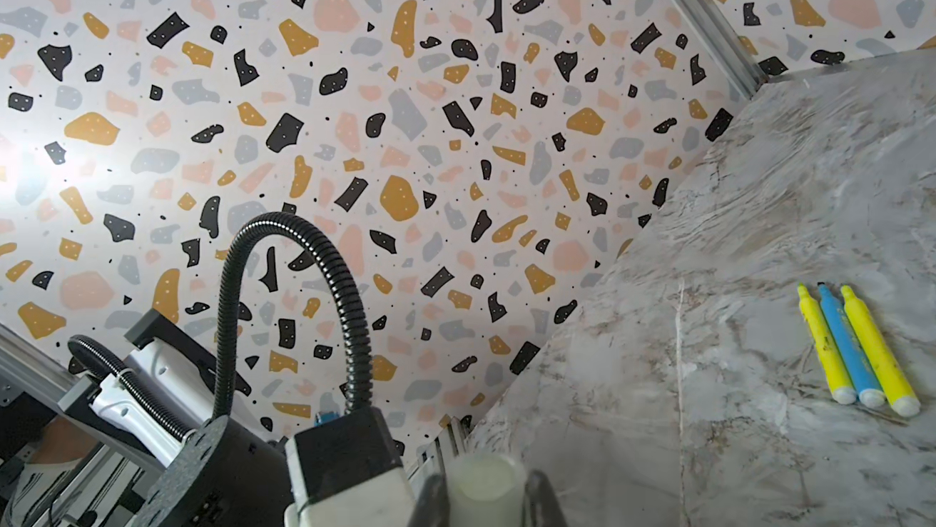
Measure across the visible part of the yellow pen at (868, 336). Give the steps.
Physical size ~ 11.3 cm
Edges: (841, 287), (912, 416)
Apparent size = sqrt((912 - 841)**2 + (416 - 287)**2) = 147 px
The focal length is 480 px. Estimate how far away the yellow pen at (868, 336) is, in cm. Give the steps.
Depth = focal length * physical size / apparent size = 480 * 11.3 / 147 = 36.9 cm
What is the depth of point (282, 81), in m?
0.693
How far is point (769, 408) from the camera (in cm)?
40.1
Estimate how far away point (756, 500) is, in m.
0.360
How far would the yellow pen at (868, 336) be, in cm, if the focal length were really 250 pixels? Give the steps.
Depth = focal length * physical size / apparent size = 250 * 11.3 / 147 = 19.2 cm
